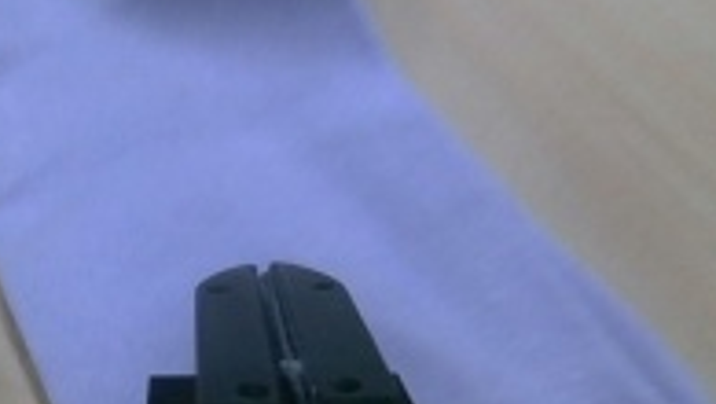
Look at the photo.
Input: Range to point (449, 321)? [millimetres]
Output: around 126 millimetres
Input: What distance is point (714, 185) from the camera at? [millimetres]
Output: around 160 millimetres
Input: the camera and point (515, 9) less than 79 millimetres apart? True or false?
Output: false
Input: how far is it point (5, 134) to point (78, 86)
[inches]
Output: around 0.7 inches
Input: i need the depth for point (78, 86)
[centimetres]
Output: around 14.9 centimetres
